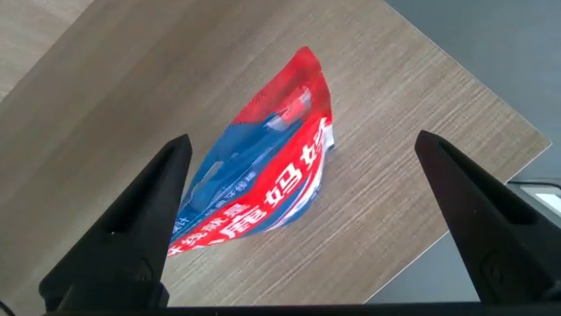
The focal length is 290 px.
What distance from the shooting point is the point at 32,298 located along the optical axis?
33.9 centimetres

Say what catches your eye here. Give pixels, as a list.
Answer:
- pouch (262, 175)
